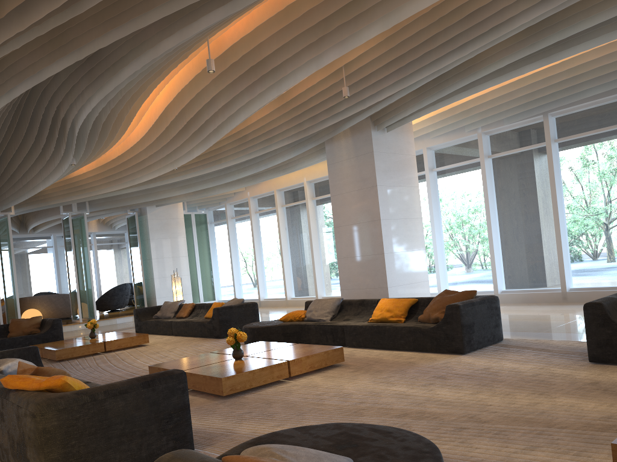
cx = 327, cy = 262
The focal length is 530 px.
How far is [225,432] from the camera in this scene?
4.00m

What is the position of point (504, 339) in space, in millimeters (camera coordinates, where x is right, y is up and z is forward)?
(2204, -970, 6652)

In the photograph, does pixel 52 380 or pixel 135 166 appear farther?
pixel 135 166

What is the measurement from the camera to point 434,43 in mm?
6484

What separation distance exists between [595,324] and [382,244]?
5.17 meters

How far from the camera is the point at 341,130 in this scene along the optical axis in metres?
9.54

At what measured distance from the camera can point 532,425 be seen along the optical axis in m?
3.48

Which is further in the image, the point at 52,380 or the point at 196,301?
the point at 196,301

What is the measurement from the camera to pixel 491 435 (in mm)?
3348

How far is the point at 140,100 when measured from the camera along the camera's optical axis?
8.30 m

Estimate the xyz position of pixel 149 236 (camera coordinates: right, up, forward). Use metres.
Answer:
(-5.57, 0.81, 16.78)

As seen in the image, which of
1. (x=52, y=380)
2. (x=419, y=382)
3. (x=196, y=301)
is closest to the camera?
(x=52, y=380)

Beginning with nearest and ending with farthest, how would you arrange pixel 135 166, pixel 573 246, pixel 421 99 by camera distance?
pixel 421 99 < pixel 573 246 < pixel 135 166

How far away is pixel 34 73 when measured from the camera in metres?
5.83

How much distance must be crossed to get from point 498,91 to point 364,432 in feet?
27.5

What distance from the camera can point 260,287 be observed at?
1691 centimetres

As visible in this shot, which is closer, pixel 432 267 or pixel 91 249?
pixel 432 267

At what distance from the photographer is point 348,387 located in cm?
500

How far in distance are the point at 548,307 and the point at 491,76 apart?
164 inches

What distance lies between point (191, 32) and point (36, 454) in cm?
390

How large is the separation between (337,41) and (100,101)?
347 centimetres

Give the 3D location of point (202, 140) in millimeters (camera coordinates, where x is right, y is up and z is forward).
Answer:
(-2338, 2275, 10005)

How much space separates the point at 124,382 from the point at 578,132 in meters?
9.13
